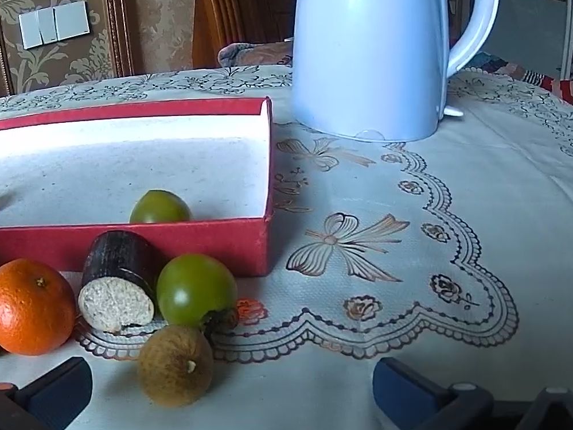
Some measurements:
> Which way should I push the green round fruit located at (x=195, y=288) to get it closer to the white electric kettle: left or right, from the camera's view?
right
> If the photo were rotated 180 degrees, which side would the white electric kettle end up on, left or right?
left
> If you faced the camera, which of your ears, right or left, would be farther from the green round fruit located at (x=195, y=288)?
left
